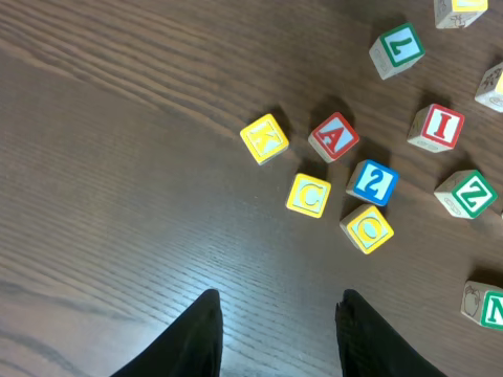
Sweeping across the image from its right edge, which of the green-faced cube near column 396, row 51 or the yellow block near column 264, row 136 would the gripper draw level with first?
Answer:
the green-faced cube
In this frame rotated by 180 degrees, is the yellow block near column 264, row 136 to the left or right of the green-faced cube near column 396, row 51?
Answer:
right
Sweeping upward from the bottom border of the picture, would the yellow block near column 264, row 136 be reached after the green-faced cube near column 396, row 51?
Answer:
no
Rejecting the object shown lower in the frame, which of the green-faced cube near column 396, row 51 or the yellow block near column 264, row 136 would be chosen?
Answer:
the green-faced cube
